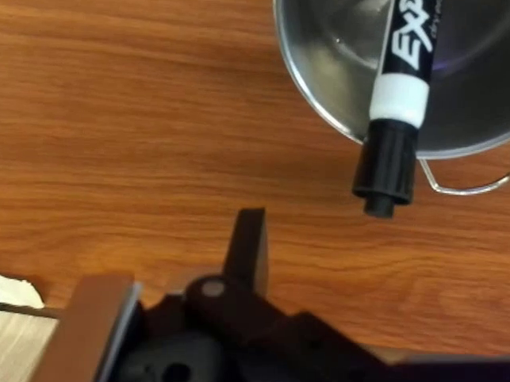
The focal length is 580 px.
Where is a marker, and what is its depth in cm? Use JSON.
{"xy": [386, 168], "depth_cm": 16.4}
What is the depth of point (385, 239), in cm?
28.1
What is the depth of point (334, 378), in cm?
8.4
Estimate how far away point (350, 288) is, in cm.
29.6
